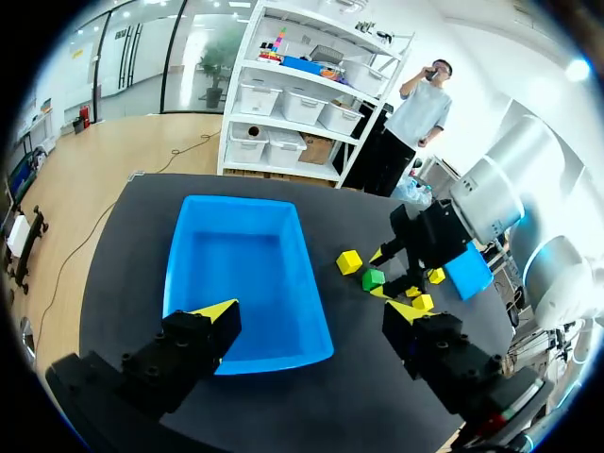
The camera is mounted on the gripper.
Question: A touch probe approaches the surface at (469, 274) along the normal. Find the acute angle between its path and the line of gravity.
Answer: 85 deg

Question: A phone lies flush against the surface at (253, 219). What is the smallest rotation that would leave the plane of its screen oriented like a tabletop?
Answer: 86 deg

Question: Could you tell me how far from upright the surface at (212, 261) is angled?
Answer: 90 deg

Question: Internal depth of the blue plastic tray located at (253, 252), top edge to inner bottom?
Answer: 6.8cm

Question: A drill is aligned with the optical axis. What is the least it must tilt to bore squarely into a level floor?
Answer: 47 deg

